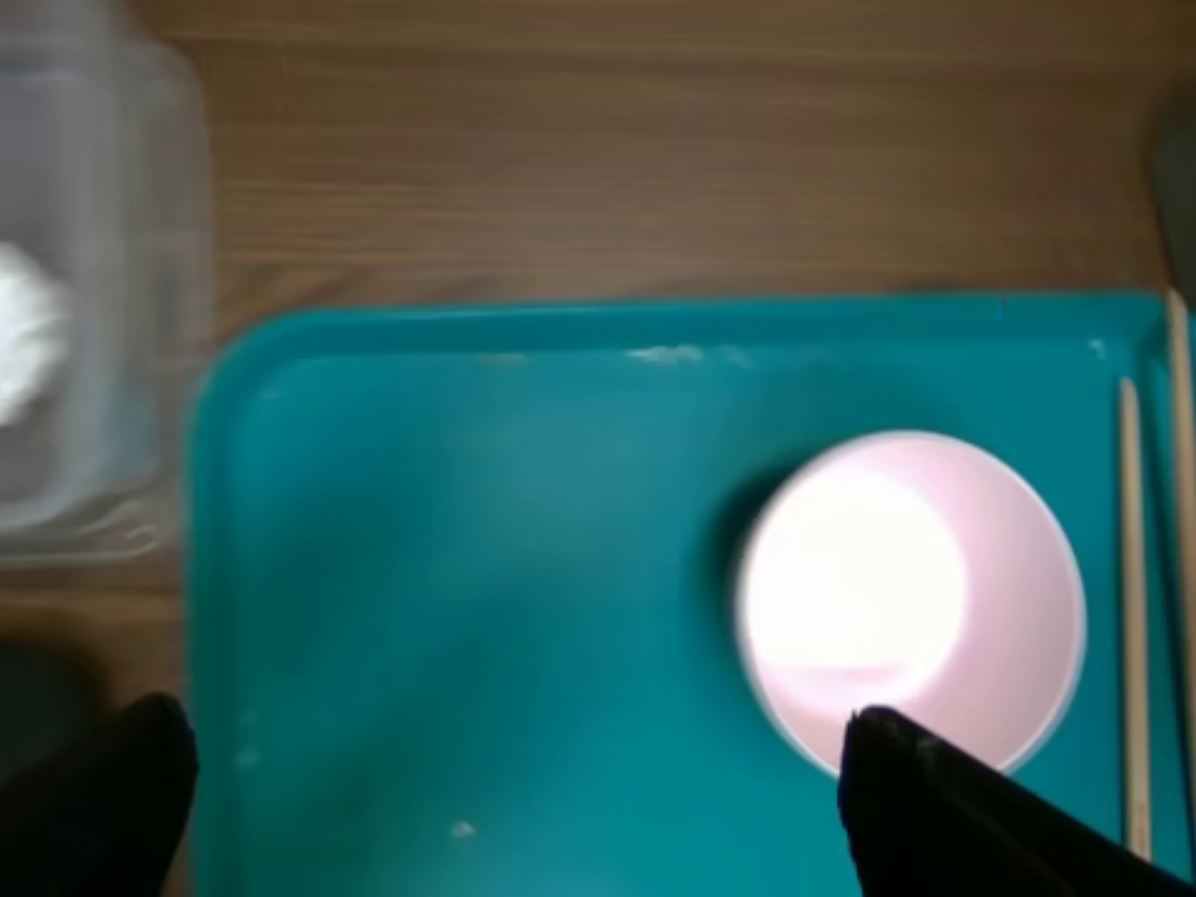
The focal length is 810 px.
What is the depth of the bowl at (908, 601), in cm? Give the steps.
Physical size ≈ 13.0 cm
Edges: (736, 604), (1082, 599)
Size in the image = √((1082 - 736)² + (604 - 599)²) = 346 px
Distance from the camera = focal length × physical size / size in the image = 810 × 13.0 / 346 = 30.4 cm
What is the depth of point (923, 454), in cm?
31.0
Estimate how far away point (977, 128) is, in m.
0.343
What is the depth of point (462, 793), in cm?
29.7
